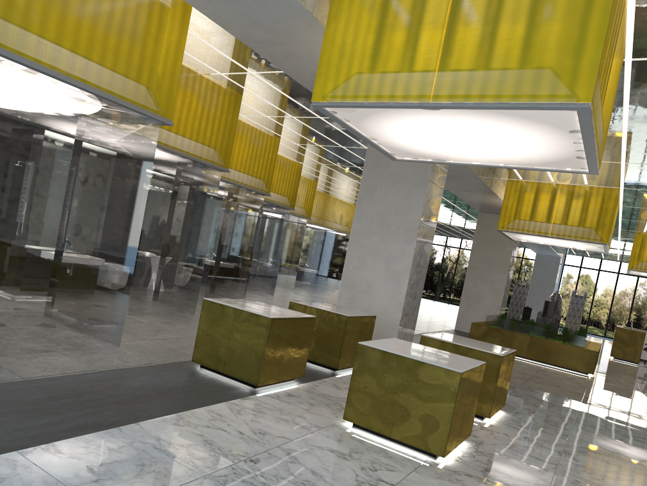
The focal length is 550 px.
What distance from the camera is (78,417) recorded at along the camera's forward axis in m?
5.38

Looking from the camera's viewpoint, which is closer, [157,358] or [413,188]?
[157,358]

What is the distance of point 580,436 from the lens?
10.4 metres

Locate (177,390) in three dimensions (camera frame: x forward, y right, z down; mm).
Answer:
(7199, -1960, 2020)

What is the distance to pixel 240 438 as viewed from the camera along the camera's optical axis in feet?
19.9

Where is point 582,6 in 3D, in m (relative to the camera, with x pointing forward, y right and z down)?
(6.33, 2.53, -2.37)

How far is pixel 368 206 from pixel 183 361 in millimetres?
6917

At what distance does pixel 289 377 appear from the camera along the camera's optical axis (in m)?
8.96

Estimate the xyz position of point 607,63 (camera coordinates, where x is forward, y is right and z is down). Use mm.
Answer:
(7042, 3060, -1984)

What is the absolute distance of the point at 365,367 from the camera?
7.46m

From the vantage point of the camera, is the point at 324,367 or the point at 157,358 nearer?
the point at 157,358

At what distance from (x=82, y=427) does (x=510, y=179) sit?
59.7 feet

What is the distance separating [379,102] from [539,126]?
182 cm

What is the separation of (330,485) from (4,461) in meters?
3.08

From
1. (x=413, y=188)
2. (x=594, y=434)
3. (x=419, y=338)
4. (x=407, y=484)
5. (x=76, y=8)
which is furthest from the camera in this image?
(x=419, y=338)

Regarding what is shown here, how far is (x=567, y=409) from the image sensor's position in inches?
505

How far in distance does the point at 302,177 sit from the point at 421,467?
22.1m

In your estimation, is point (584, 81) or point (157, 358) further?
point (157, 358)

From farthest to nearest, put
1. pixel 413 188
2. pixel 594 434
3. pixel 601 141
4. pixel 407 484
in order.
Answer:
pixel 413 188 > pixel 594 434 > pixel 601 141 > pixel 407 484

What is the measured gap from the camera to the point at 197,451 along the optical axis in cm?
537

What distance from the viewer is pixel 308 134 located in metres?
18.0

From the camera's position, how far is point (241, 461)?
546cm

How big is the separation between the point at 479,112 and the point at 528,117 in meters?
0.50
